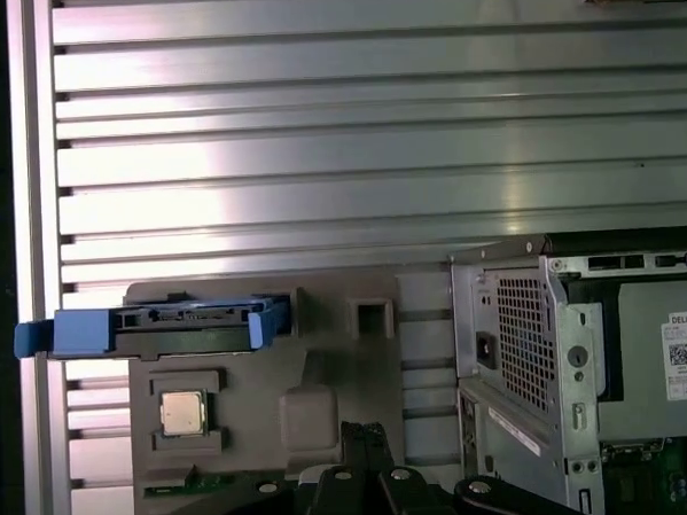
Along the viewing direction, how far away is the surface at 614,40? (Unit: meters) Format: JSON
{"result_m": 0.391}
What distance separates the surface at 614,40 from the surface at 473,299? (Unit: meters) Format: JSON
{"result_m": 0.257}
If you stretched a string from the surface at 249,141 straight to the surface at 172,439, how long would it be? (Unit: meters) Format: JSON
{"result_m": 0.245}
If I drew a straight line from the surface at 333,32 to the surface at 227,363, how long would it be? (Unit: meters) Format: JSON
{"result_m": 0.286}
